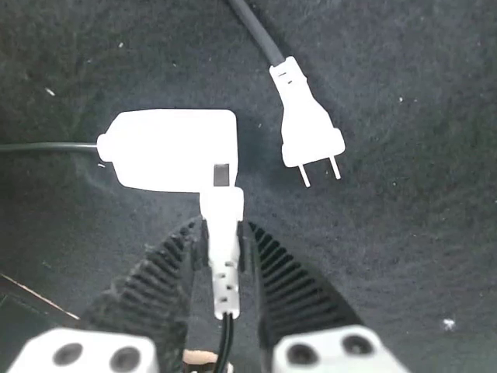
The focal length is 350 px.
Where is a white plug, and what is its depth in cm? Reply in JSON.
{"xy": [311, 139], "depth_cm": 13.3}
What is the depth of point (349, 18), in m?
0.117
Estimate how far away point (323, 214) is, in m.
0.169
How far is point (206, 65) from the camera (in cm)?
13.0
